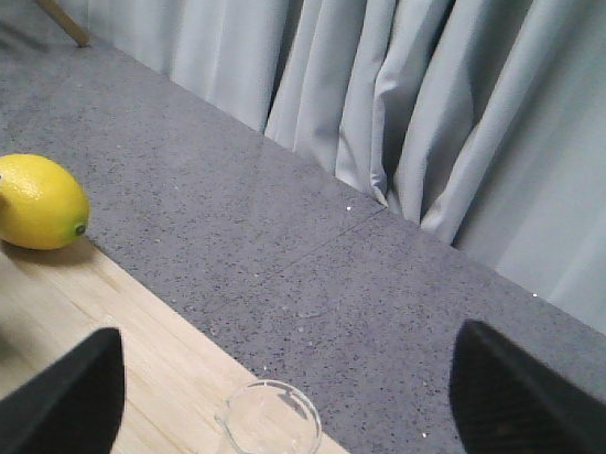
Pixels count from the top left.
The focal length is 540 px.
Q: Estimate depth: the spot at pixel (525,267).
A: 59 centimeters
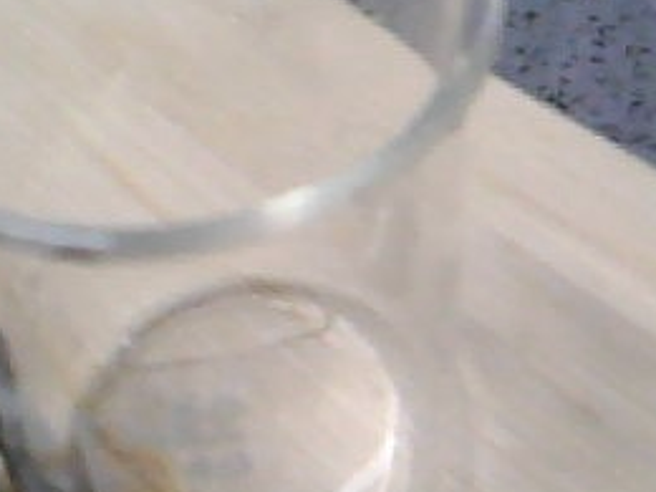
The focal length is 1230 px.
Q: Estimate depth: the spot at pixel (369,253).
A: 15 centimeters
